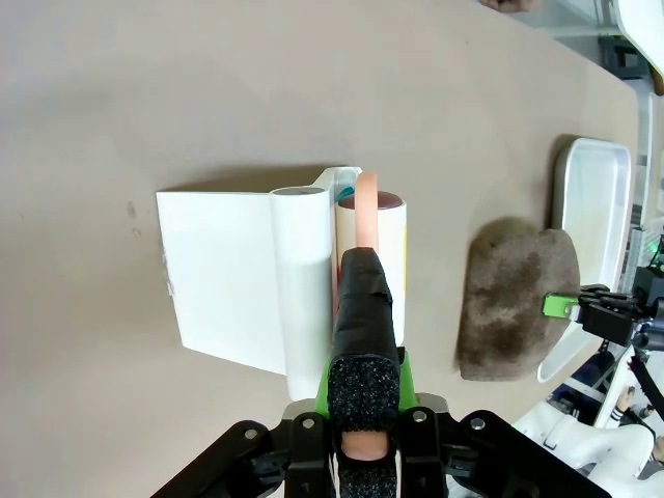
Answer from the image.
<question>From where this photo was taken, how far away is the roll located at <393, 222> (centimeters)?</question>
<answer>21 cm</answer>
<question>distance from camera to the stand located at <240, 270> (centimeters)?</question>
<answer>19 cm</answer>
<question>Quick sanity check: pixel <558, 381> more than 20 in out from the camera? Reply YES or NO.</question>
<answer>YES</answer>
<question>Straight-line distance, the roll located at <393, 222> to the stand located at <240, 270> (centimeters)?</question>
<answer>9 cm</answer>
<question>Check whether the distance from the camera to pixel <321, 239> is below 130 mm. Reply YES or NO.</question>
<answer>NO</answer>
